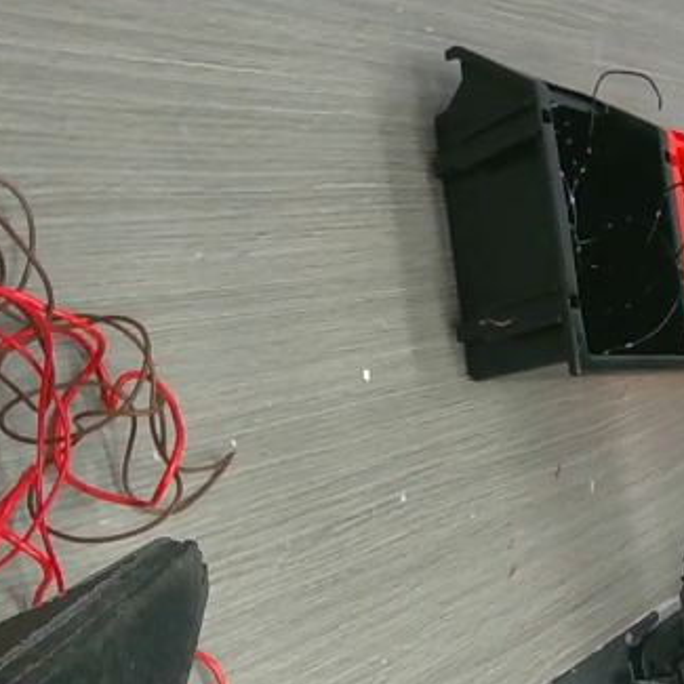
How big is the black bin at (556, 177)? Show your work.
Real span ≈ 14.1 cm
Edges: (549, 84), (576, 374)
Apparent span = sqrt((576 - 549)^2 + (374 - 84)^2) = 291 px
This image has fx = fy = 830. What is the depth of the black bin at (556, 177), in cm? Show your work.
Depth = focal length * real span / apparent span = 830 * 14.1 / 291 = 40.2 cm
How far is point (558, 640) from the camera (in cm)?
48.1
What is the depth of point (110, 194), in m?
0.31
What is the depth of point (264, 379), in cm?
35.4
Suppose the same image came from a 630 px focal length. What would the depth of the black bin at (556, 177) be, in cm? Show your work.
Depth = focal length * real span / apparent span = 630 * 14.1 / 291 = 30.5 cm
